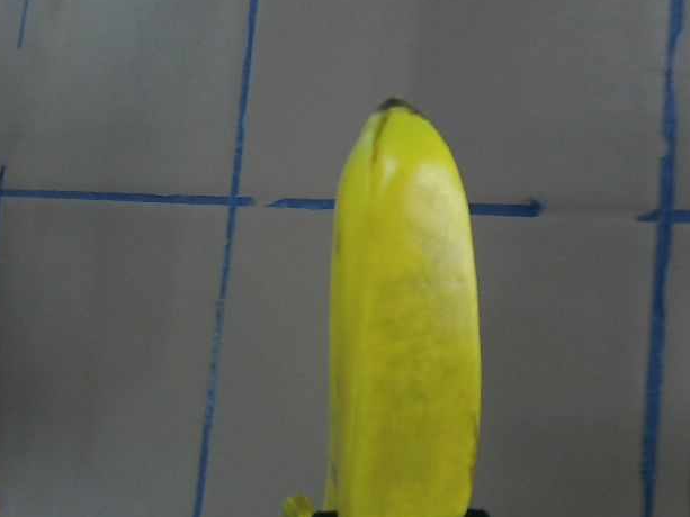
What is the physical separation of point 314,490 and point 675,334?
0.331 m

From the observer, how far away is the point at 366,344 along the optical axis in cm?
11.7

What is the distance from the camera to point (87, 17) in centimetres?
68.0

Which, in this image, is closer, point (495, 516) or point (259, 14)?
point (495, 516)

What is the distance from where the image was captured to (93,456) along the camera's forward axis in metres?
0.603

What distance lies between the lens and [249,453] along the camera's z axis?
20.31 inches

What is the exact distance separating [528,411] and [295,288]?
238mm

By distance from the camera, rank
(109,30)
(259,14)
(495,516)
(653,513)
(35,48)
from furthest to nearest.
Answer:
(35,48)
(109,30)
(259,14)
(495,516)
(653,513)

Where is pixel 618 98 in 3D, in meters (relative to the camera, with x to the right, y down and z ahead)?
(0.215, -0.126, 0.406)

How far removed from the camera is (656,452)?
37.3cm

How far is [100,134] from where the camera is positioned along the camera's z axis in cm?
64.9

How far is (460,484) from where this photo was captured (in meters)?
0.117

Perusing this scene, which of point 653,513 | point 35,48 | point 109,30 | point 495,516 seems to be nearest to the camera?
point 653,513

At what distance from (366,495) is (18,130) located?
31.03 inches

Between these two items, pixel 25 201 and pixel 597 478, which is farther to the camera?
pixel 25 201

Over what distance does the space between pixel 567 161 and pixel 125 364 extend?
506 mm

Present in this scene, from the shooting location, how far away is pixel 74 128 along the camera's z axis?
671 mm

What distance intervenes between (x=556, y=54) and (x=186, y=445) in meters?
0.516

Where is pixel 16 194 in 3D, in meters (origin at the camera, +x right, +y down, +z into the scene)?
(-0.444, -0.086, 0.708)

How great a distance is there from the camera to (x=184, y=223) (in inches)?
22.80

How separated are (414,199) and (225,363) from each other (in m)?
0.460

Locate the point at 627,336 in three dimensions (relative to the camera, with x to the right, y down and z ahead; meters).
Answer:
(0.212, 0.059, 0.388)

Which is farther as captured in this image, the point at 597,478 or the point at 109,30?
the point at 109,30
